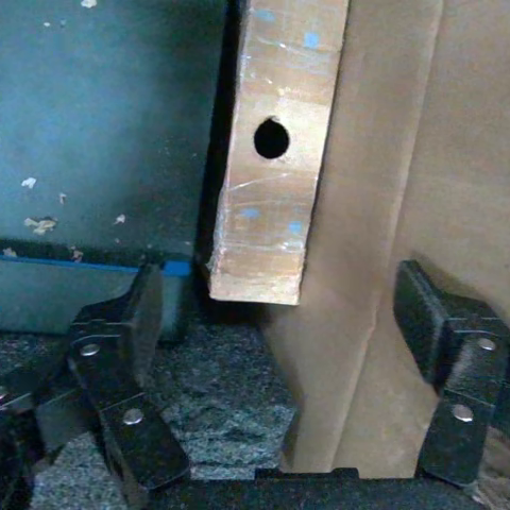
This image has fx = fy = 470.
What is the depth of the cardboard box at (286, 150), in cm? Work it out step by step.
True size ~ 4.2 cm
Edge pixels: (229, 142), (323, 156)
Apparent size = sqrt((323 - 229)**2 + (156 - 142)**2) = 95 px
Distance from the camera = focal length * true size / apparent size = 470 * 4.2 / 95 = 20.8 cm
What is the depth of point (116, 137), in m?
0.22
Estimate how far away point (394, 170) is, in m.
0.16
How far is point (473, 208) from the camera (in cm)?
13.2
